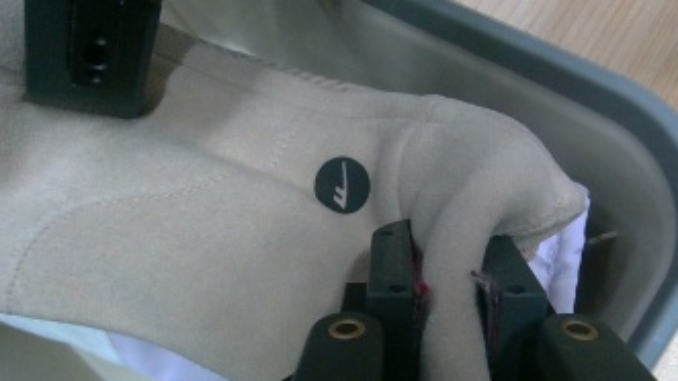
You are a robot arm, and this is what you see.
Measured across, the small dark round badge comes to 1.3cm.
